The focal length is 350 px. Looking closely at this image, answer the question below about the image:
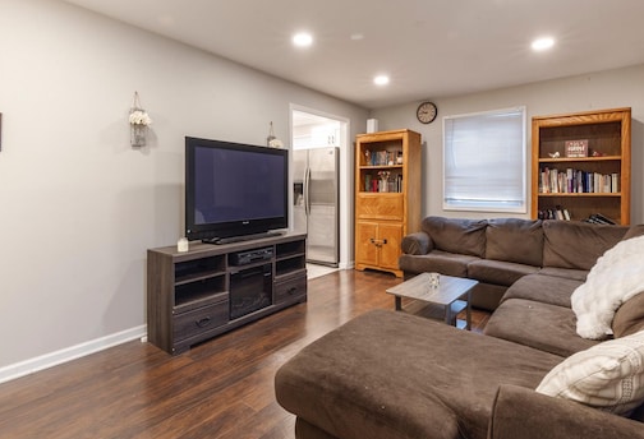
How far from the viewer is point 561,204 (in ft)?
14.3

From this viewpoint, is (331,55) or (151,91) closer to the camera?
(151,91)

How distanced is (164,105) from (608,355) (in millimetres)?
3137

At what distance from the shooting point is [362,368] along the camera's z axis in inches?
55.9

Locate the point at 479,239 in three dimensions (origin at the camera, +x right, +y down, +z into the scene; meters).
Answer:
(1.81, 0.21, 4.18)

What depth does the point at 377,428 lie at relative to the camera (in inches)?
47.8

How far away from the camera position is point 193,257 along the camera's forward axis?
2.63 meters

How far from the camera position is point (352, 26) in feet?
9.04

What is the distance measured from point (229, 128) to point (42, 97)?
5.13 feet

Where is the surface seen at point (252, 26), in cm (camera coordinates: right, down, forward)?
(-57, -157, 270)

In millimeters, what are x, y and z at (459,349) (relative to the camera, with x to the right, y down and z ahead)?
(596, 562, 1611)

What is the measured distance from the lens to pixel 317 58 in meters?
3.41

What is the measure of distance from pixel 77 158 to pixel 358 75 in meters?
2.97

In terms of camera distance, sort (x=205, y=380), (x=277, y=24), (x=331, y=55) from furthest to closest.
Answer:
(x=331, y=55)
(x=277, y=24)
(x=205, y=380)

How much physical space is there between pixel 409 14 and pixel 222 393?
290 centimetres

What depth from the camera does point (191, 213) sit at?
2.81 m

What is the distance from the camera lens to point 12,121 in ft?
6.87

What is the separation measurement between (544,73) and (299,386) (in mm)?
4356

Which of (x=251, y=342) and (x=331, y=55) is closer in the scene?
(x=251, y=342)

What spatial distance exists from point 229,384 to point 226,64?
2.87 meters

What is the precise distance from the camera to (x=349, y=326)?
185 centimetres

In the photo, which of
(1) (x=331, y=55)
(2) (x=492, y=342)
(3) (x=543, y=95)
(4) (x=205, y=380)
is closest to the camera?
(2) (x=492, y=342)

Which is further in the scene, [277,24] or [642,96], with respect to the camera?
[642,96]
